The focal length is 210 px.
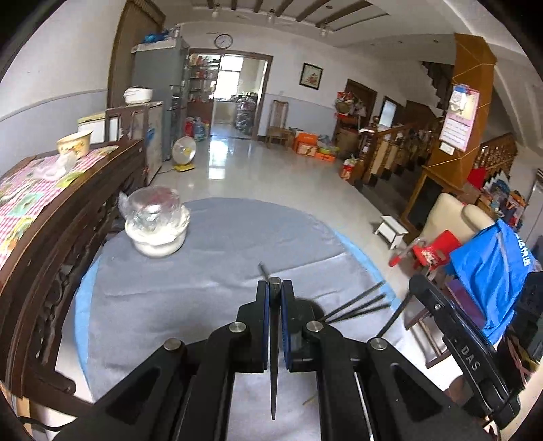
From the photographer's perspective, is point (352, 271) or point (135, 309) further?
point (352, 271)

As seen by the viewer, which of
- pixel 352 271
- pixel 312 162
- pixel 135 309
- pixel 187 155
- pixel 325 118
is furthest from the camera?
pixel 325 118

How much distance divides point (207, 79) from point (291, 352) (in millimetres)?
4760

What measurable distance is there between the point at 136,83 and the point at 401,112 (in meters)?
6.122

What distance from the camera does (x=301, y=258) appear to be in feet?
2.022

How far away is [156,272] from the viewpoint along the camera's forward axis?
46.1 cm

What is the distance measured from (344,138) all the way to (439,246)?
3.757 m

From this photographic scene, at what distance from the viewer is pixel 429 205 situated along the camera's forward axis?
70.75 inches

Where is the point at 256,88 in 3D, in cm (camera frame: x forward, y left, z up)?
(385.4, 31.9, 323.8)

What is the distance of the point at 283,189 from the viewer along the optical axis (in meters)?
2.503

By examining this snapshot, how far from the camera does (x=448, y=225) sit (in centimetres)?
132.6

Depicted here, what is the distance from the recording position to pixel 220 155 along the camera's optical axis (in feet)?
10.371

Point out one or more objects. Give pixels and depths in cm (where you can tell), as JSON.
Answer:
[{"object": "thin metal chopstick", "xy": [273, 373]}, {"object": "utensil holder", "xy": [311, 305]}, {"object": "round table", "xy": [204, 288], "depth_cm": 46.1}, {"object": "plastic-wrapped bowl", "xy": [154, 231], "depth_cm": 44.2}]

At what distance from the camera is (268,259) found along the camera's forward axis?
58.6 cm

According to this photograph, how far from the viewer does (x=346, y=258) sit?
64.9cm

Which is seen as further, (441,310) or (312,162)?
(312,162)

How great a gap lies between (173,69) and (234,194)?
1.881 meters

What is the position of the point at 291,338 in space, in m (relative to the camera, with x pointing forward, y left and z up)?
(0.081, -0.009, -0.045)
